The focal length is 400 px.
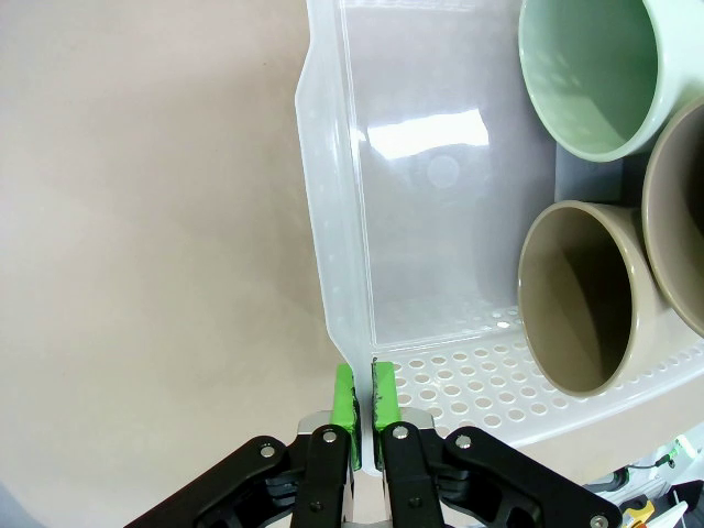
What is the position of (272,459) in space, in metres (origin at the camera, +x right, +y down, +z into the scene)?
(-0.020, 0.048, 0.092)

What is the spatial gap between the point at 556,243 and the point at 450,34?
0.11 metres

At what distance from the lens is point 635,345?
0.380 ft

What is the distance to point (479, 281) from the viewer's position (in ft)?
0.65

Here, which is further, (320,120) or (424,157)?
(424,157)

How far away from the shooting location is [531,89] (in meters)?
0.15

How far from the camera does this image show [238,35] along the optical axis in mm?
146

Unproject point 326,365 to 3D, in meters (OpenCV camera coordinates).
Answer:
(-0.014, 0.052, 0.210)

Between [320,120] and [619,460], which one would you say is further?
[619,460]

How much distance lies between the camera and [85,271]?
178 millimetres

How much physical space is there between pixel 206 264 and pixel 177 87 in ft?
0.28

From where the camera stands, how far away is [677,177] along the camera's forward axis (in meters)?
0.10

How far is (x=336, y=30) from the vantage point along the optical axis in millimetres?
147

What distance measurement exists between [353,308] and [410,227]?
82 millimetres

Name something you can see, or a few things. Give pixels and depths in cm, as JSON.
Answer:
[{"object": "mint green cup", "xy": [594, 72], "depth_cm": 14.0}, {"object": "tan cup", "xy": [576, 300], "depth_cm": 17.3}, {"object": "thin wall", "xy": [359, 398], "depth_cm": 12.6}]

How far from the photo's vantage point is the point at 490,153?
17.5 cm

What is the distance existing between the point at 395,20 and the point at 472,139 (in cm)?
6.4
